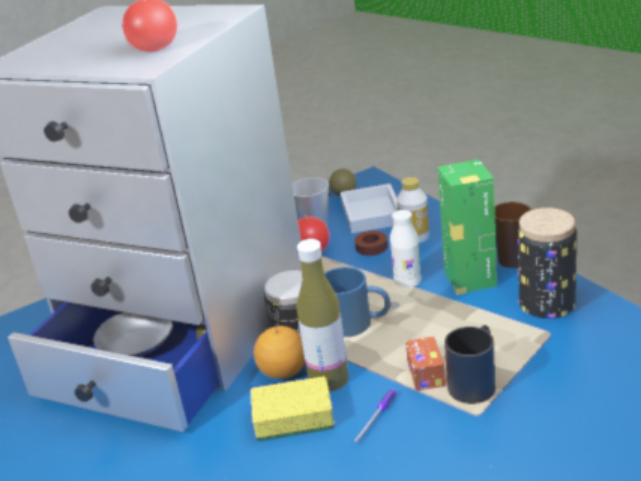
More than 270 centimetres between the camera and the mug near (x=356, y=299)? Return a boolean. False
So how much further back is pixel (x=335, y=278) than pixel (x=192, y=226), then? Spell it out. Twenty-four centimetres.
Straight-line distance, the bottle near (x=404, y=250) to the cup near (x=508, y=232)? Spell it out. Seventeen centimetres.
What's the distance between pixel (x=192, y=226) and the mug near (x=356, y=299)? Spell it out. Thirty-one centimetres.
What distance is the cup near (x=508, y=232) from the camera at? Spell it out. One hundred forty-four centimetres.
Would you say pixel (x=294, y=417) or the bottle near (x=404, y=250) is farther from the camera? The bottle near (x=404, y=250).
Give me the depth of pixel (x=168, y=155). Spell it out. One hundred ten centimetres.
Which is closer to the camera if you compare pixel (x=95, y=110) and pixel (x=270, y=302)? Pixel (x=95, y=110).
